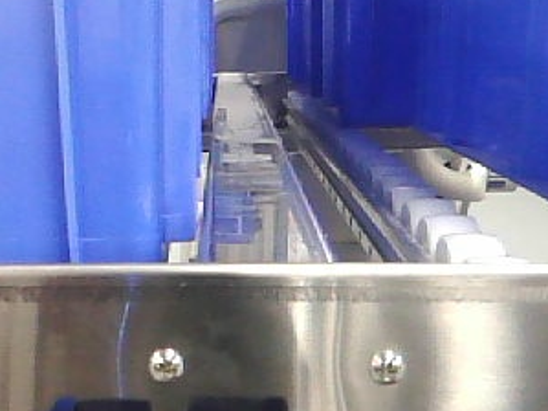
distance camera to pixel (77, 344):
250 millimeters.
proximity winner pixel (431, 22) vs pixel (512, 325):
Pixel (512, 325).
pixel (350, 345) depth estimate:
250 millimeters.
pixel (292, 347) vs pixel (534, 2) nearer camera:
Pixel (292, 347).
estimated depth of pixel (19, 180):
243 millimeters.
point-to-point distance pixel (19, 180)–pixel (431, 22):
495 millimeters.
